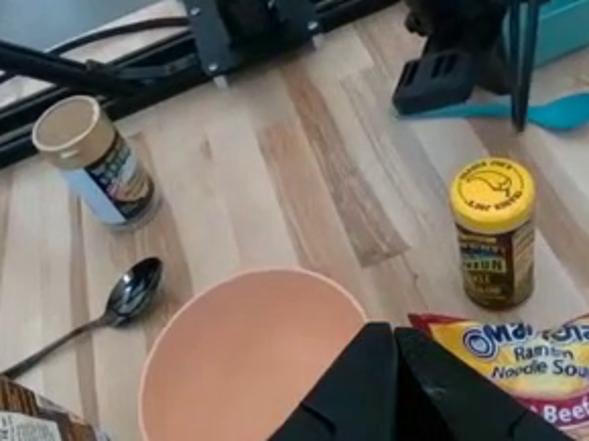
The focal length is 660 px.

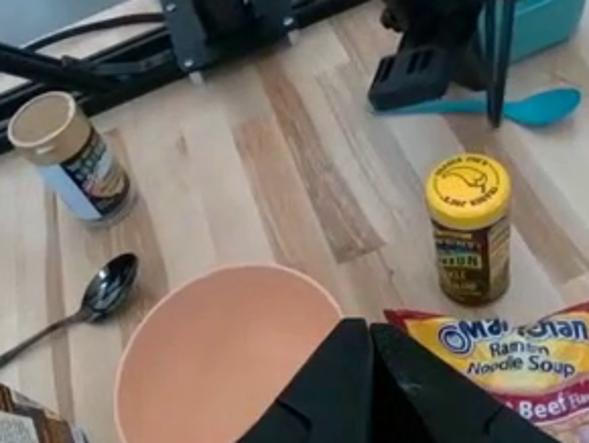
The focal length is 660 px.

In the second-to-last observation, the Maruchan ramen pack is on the right.
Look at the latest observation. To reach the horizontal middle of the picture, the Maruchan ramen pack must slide left.
